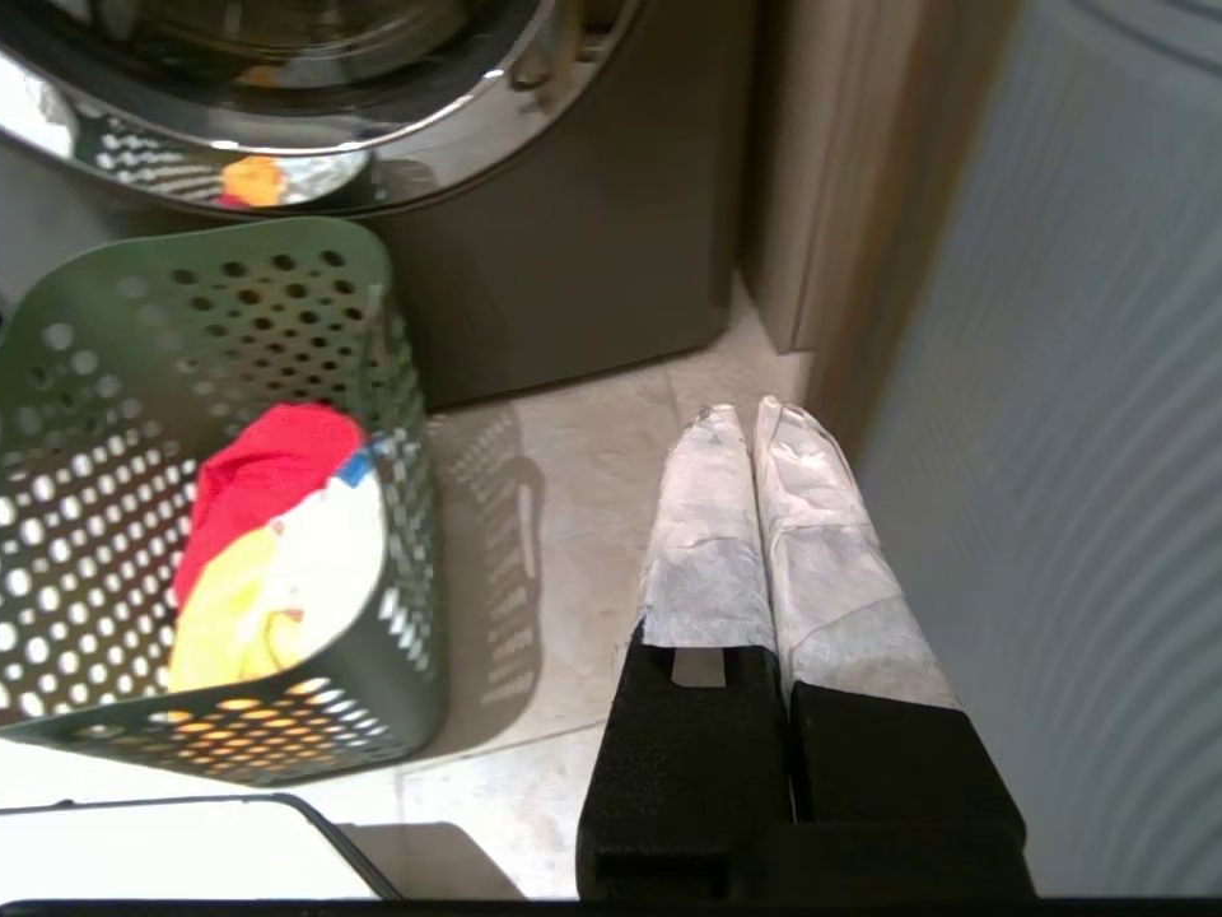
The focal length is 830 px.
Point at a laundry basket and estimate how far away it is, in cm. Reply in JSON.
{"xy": [199, 326], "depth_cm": 69.7}
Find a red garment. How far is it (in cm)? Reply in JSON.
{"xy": [295, 443], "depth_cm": 76.1}
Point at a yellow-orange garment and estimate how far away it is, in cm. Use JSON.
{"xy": [238, 638], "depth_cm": 67.2}
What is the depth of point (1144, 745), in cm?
29.7
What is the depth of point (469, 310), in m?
0.79
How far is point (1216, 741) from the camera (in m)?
0.26
